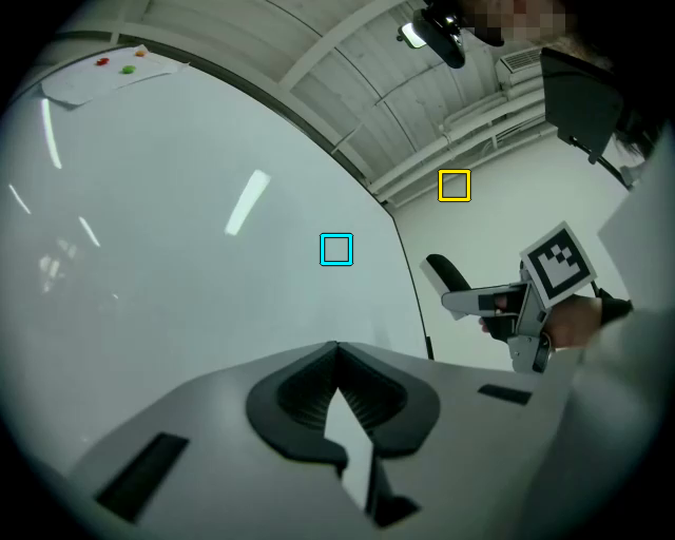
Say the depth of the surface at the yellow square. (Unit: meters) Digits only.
1.40

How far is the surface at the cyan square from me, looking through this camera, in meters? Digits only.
0.30

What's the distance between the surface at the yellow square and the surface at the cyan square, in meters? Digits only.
1.91

